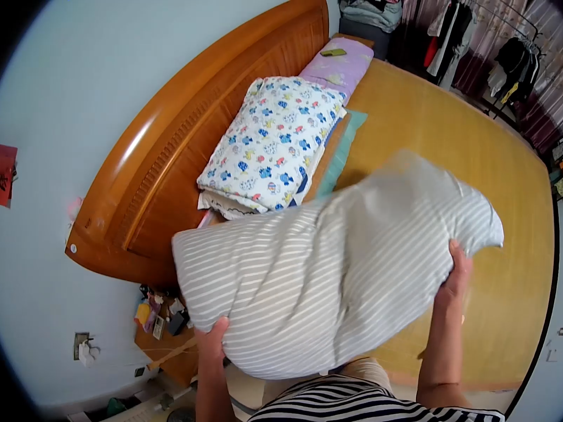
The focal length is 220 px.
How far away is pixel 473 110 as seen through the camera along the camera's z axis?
91.9 centimetres

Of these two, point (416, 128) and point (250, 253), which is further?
point (416, 128)

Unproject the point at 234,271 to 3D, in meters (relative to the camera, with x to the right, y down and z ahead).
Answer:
(-0.082, 0.102, 0.356)

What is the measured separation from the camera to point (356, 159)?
88.4 cm

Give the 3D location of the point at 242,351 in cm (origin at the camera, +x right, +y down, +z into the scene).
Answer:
(-7.6, 25.0, 32.5)

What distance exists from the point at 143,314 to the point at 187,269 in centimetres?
69.1

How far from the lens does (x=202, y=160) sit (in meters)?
0.734

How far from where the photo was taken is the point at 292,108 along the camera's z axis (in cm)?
69.0

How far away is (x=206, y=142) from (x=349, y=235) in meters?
0.584

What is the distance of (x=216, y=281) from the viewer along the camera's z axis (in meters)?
0.348

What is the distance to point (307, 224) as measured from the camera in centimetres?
47.4

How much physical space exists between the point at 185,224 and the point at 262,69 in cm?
73.0

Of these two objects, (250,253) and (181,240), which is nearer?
(250,253)

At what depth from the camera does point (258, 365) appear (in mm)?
323

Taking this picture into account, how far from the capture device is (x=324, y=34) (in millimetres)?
1071

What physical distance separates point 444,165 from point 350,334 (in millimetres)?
998

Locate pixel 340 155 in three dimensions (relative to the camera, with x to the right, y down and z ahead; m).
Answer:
(0.243, -0.232, 0.858)

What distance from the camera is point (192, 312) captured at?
0.334 metres

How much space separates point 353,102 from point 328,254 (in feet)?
3.034

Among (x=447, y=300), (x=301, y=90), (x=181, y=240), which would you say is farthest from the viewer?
(x=301, y=90)

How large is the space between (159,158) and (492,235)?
84.8 centimetres

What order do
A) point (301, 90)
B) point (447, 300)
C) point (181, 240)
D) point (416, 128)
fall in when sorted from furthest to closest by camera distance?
point (416, 128) > point (301, 90) > point (181, 240) > point (447, 300)

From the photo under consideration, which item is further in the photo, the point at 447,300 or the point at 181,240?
the point at 181,240
